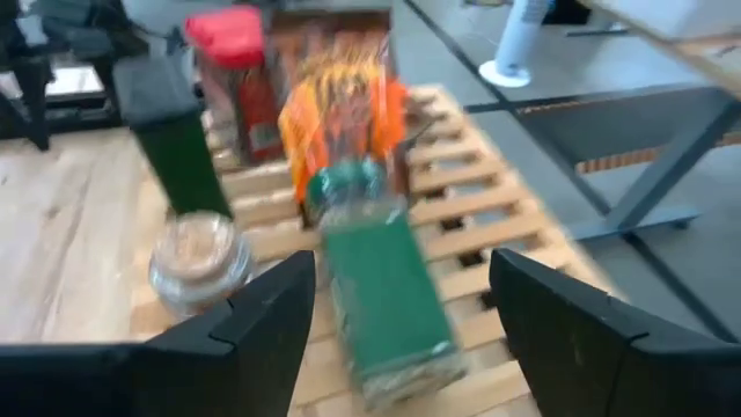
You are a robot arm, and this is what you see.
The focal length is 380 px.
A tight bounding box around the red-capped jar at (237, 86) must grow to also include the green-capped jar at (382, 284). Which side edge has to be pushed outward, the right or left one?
Right.
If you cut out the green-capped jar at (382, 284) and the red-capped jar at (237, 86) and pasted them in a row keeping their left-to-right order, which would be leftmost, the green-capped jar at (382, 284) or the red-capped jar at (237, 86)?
The red-capped jar.
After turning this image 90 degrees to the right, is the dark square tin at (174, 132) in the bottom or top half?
Top.
